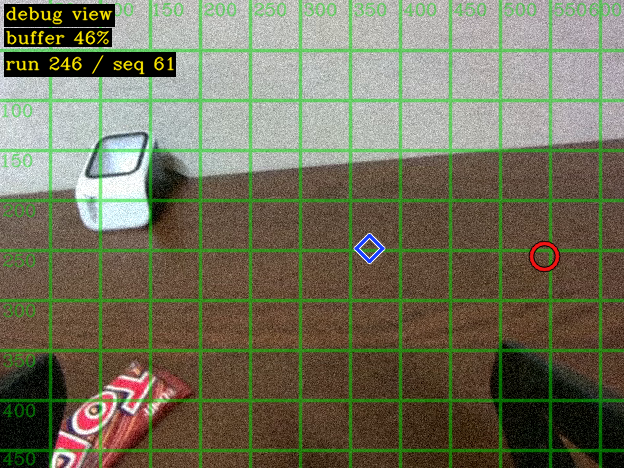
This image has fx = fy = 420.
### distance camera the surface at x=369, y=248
0.417 meters.

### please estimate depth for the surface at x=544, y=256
0.387 meters.

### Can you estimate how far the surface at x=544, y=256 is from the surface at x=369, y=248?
0.149 meters.

